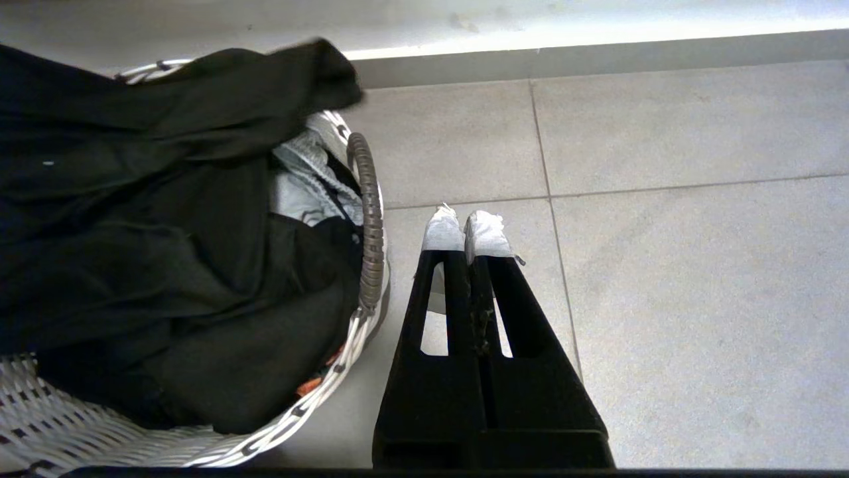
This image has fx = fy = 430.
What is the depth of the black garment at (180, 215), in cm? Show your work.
Physical size ≈ 29.6 cm
Endpoints: (180, 70), (180, 423)
Apparent size = 423 - 70 = 353 px
Distance from the camera = focal length * physical size / apparent size = 430 * 29.6 / 353 = 36.1 cm
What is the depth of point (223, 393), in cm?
29.7
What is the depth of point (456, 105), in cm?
74.9
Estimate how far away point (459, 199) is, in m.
0.693
